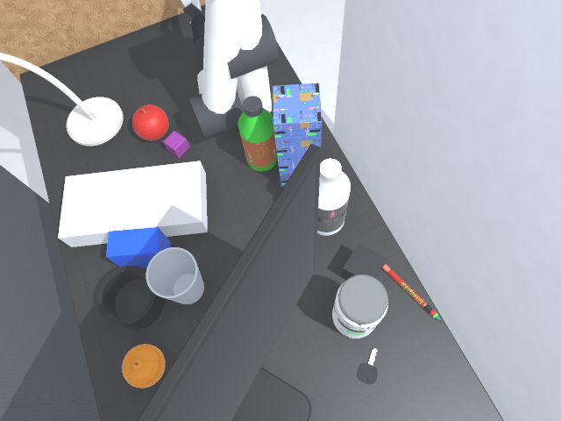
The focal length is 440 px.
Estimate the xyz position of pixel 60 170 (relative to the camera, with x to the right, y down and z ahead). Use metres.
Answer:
(-0.422, -0.076, 0.829)

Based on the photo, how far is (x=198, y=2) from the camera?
80.9cm

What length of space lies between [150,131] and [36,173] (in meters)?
1.200

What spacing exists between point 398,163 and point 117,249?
876 millimetres

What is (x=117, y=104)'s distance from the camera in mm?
866

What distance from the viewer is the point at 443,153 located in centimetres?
102.9

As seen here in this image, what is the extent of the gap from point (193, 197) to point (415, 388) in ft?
1.478

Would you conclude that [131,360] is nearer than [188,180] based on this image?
Yes

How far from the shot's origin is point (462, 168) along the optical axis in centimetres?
97.9

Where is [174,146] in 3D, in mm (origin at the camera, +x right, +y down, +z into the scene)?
(-194, -118, 798)

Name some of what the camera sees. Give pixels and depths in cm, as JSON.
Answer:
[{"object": "box", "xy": [295, 124], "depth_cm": 61.2}, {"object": "cup", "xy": [175, 276], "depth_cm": 71.5}, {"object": "key", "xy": [368, 370], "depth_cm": 65.0}, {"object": "bottle", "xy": [332, 197], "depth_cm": 62.4}]

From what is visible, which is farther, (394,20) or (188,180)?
(394,20)

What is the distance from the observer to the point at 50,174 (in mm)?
827

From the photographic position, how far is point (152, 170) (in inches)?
29.93

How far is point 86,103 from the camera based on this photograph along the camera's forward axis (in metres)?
0.868

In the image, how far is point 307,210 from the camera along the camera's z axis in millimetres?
370

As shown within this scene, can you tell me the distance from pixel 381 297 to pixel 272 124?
0.321m

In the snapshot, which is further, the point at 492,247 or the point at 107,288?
the point at 492,247
